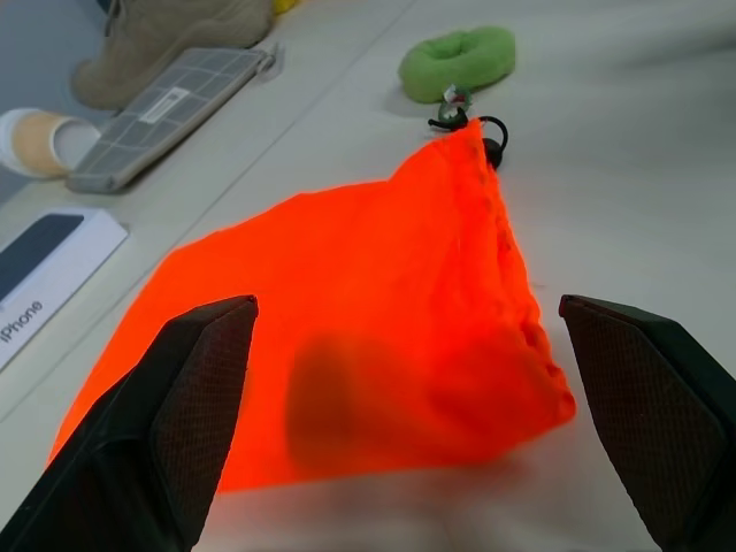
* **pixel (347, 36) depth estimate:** 43 cm
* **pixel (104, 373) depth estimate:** 19 cm
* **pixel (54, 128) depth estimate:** 45 cm
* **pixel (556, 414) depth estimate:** 11 cm
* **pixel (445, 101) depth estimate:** 26 cm
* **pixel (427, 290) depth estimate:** 14 cm
